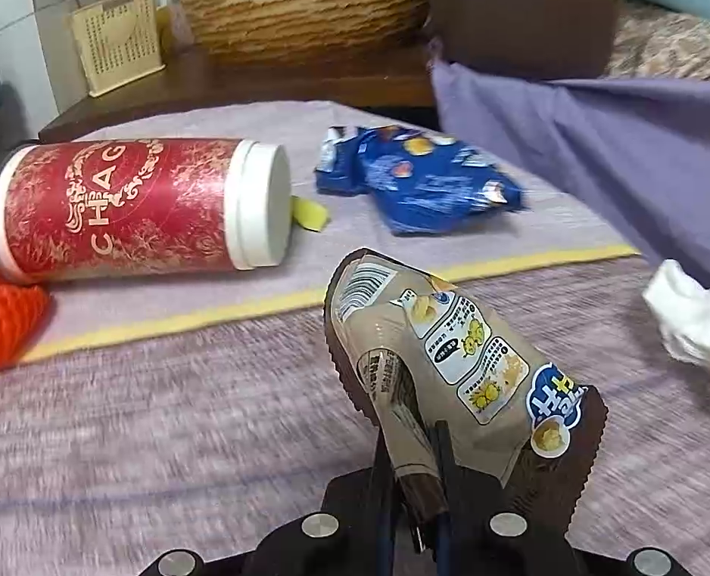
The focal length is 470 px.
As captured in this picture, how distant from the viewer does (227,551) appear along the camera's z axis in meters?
0.137

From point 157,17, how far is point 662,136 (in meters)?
0.761

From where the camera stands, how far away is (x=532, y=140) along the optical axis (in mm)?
488

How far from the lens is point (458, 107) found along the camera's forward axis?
0.489 m

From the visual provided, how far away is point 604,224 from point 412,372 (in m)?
0.214

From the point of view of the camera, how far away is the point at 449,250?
24.8cm

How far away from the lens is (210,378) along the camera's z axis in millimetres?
193

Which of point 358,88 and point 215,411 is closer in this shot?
point 215,411

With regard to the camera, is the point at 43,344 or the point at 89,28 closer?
the point at 43,344

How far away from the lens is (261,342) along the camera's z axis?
207 mm

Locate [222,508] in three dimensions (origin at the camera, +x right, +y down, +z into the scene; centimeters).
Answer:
(-5.0, 7.7, 14.9)

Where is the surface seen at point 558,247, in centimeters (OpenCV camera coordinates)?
(11.5, -2.4, 24.7)

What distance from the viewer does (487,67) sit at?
0.475 m

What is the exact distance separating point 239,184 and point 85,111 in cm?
55.4

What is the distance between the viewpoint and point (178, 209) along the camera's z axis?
201mm

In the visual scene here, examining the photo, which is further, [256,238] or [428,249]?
[428,249]

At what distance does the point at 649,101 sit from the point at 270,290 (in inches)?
18.12

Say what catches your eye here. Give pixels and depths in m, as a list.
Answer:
- woven basket [307,8]: 0.477 m
- purple tablecloth [35,491]: 0.151 m
- red canister [126,205]: 0.192 m
- yellow scrap [309,213]: 0.266 m
- brown snack wrapper [458,355]: 0.125 m
- blue snack bag [420,178]: 0.255 m
